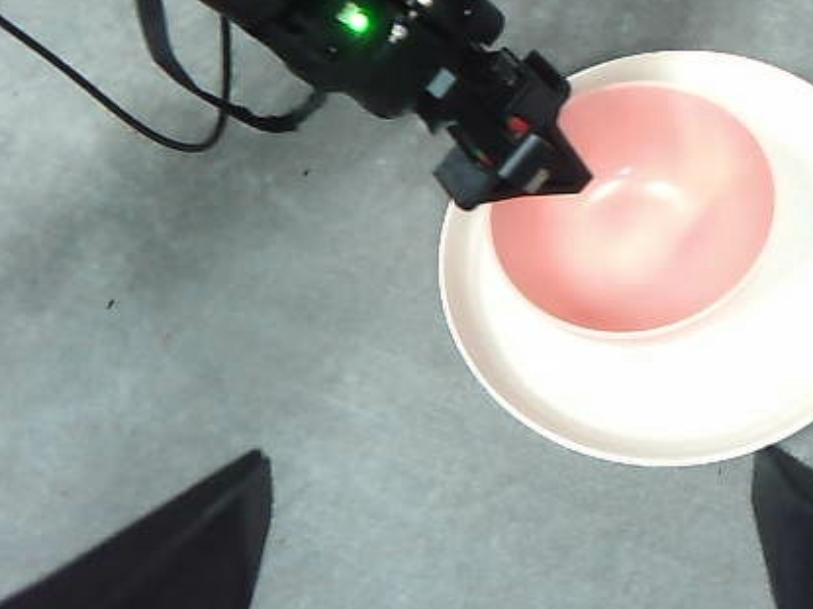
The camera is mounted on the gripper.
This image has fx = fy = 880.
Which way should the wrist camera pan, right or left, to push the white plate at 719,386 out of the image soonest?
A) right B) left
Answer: B
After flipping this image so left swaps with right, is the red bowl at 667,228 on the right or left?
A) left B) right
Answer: A
